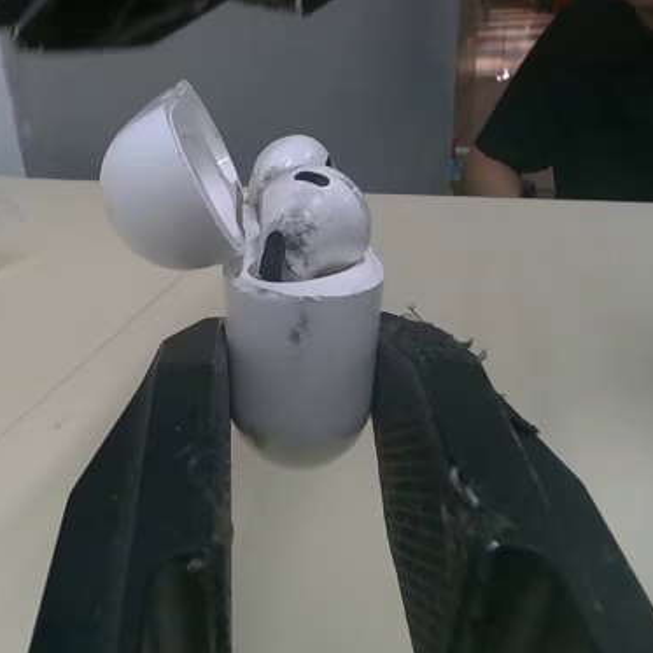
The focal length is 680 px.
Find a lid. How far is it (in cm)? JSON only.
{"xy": [167, 174], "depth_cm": 8.2}
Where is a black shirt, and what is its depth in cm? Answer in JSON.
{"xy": [641, 116], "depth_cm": 84.3}
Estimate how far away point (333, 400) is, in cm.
8.4
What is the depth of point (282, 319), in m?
0.08
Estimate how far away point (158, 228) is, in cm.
8.6
